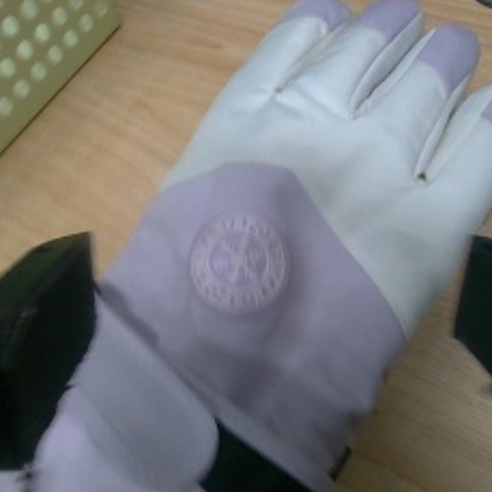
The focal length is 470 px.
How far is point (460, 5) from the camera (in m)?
0.27
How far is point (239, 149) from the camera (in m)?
0.15
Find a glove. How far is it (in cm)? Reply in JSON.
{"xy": [282, 269], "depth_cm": 13.3}
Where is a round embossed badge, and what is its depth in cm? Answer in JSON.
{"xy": [237, 256], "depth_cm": 13.1}
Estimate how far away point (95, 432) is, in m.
0.12
